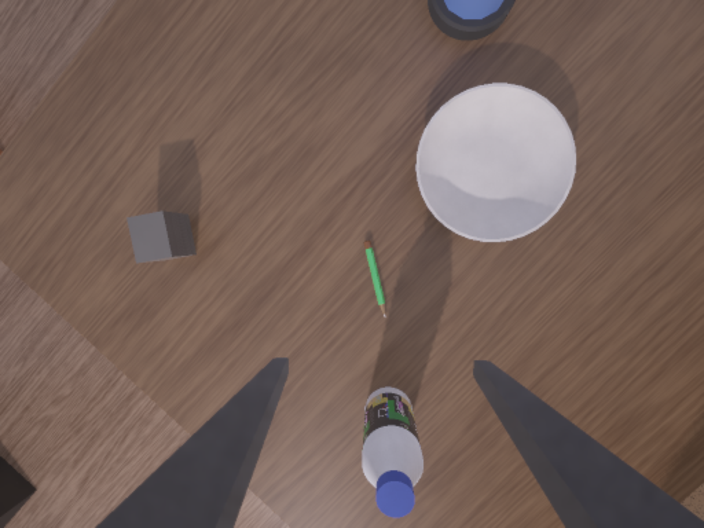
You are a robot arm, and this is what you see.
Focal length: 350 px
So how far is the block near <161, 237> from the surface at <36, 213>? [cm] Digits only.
19.8
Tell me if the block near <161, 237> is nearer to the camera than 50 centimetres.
Yes
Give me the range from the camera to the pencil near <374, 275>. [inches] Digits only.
15.7
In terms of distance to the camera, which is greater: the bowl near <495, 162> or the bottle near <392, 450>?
bowl
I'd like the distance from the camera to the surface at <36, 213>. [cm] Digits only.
42.9
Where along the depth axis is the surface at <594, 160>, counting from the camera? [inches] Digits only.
15.0
